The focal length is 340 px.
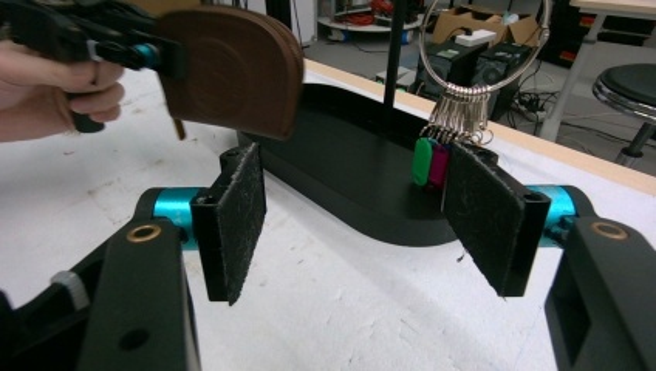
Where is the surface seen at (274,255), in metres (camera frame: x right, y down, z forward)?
(-0.041, 0.055, 0.260)

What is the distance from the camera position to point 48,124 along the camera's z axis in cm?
29.5

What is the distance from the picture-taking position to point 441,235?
0.259 meters

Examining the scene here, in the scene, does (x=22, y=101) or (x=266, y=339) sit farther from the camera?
(x=22, y=101)

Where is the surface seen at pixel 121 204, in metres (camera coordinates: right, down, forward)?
(-0.189, 0.018, 0.307)

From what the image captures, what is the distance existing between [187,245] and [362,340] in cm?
16.0

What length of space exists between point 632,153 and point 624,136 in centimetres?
90.2

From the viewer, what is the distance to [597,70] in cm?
143.3

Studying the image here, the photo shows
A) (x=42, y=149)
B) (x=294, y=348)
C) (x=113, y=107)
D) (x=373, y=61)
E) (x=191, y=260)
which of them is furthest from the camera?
(x=373, y=61)

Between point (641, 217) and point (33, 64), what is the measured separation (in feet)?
1.619

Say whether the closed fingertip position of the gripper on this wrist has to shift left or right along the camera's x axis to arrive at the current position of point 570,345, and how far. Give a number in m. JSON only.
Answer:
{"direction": "right", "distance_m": 0.038}

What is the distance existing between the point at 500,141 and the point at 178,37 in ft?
1.129

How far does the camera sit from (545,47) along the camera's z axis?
2483 millimetres

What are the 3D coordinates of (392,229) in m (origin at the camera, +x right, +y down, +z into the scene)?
(0.049, 0.034, 0.258)

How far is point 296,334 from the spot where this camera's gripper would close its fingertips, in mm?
135

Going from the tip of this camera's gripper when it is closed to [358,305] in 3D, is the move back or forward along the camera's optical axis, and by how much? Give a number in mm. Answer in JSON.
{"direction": "forward", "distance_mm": 114}

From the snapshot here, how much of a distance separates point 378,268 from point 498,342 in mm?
89

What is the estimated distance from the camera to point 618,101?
813 millimetres

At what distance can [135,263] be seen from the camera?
6.1cm

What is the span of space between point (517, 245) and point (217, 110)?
8.78 inches

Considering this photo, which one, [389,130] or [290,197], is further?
[389,130]

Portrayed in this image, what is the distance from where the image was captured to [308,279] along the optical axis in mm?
244

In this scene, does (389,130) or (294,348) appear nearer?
(294,348)

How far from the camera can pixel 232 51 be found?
22.0cm

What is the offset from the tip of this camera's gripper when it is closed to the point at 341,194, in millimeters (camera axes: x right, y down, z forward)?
(2, 1, 159)

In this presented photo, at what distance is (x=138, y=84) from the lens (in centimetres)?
52.4

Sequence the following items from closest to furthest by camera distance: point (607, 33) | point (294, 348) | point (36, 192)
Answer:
1. point (294, 348)
2. point (36, 192)
3. point (607, 33)
